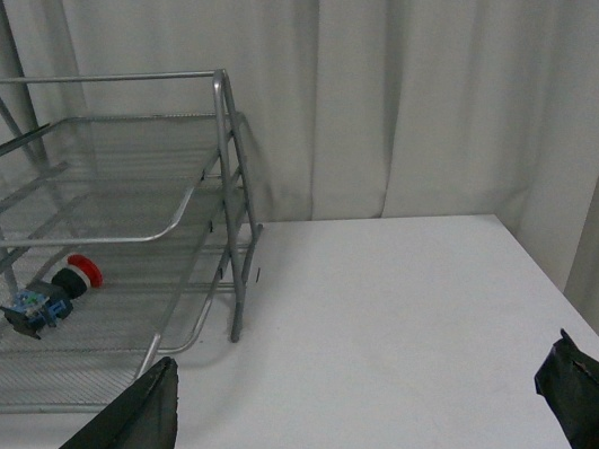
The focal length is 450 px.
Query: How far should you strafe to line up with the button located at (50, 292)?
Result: 9.1 in to the left
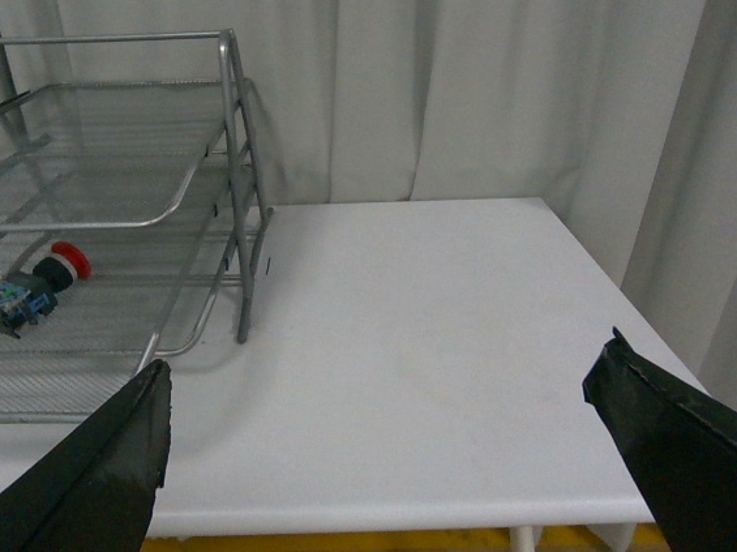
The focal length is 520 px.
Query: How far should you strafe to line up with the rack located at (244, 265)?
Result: 3.4 in to the left
